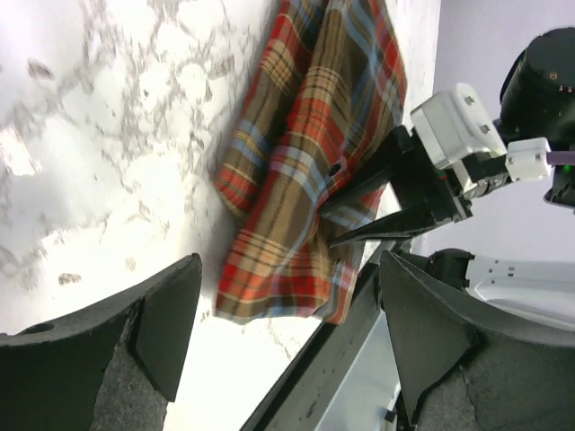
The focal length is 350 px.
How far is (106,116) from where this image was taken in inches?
6.48

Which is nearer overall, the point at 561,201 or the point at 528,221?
the point at 561,201

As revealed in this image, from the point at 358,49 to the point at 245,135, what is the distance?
0.394 feet

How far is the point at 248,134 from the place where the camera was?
235 mm

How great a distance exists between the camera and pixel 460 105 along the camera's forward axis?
202 millimetres

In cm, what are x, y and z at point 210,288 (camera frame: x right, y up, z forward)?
(-5.8, -5.1, 24.9)

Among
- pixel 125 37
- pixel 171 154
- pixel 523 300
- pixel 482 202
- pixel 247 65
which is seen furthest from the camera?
pixel 482 202

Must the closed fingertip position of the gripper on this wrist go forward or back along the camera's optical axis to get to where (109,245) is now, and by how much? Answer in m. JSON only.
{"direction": "forward", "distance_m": 0.028}

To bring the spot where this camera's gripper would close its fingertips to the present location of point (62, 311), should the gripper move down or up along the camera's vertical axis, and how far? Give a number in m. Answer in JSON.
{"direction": "down", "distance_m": 0.026}

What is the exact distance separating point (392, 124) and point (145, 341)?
320mm

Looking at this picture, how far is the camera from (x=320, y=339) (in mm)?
450

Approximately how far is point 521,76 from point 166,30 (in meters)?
0.22

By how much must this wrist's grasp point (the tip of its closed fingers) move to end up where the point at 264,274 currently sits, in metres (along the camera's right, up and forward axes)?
(-0.017, -0.020, 0.087)

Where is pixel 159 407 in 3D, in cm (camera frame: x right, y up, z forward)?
(-3.9, -5.6, 10.2)

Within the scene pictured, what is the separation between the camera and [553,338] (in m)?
0.06

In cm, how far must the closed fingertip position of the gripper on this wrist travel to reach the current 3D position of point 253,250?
8.1

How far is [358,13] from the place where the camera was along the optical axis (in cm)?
27.1

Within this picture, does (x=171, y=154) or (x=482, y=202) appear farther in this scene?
(x=482, y=202)

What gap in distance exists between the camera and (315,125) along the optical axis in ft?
0.78

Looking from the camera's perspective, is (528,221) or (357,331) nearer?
(357,331)

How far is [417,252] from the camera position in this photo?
851 mm

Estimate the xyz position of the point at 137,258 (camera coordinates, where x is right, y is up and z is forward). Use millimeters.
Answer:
(-86, -23, 193)

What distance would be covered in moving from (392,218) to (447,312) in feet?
0.70

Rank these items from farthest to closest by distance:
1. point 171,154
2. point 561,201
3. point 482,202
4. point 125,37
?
point 482,202 → point 561,201 → point 171,154 → point 125,37

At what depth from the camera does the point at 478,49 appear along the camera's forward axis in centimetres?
71.4

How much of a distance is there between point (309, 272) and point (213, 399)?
12.7 centimetres
